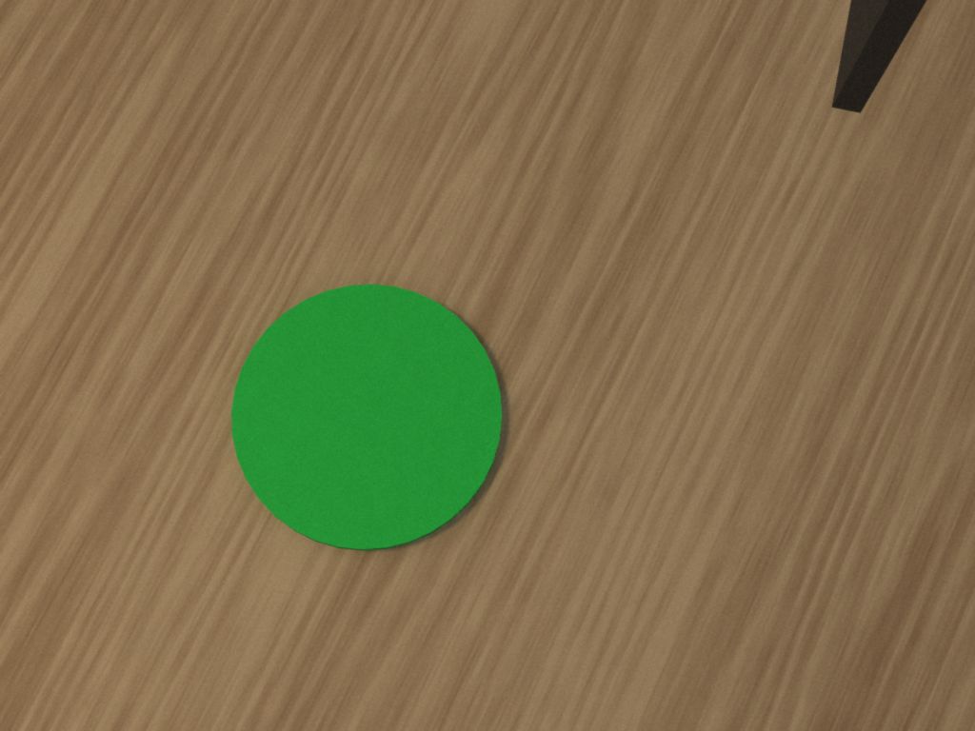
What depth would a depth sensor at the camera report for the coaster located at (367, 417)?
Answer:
48.5 cm
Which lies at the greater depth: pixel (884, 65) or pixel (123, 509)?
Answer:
pixel (123, 509)
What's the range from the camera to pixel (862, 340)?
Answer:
49.4 cm
